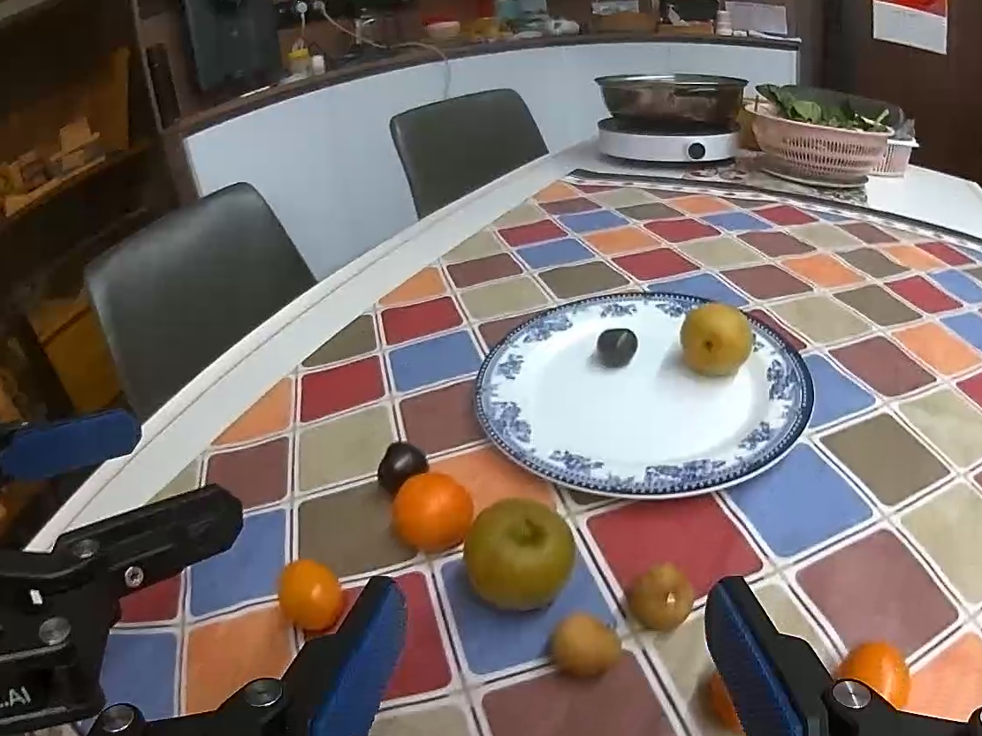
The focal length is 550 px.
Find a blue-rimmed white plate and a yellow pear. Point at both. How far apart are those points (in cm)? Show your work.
Blue-rimmed white plate: pixel (600, 437), depth ≈ 31.7 cm
Yellow pear: pixel (715, 339), depth ≈ 33.1 cm
Gap in the image plane ≈ 9.7 cm
Depth gap = 33.1 − 31.7 = 1.4 cm
Total distance = √(gap in the image plane² + depth gap²) = √(9.7² + 1.4²) = 9.8 cm
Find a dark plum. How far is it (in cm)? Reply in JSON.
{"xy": [617, 346], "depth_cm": 36.2}
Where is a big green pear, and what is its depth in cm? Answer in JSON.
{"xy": [519, 552], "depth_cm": 21.6}
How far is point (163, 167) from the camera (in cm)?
77.9
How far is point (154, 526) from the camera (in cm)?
10.2
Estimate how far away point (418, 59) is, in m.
1.148
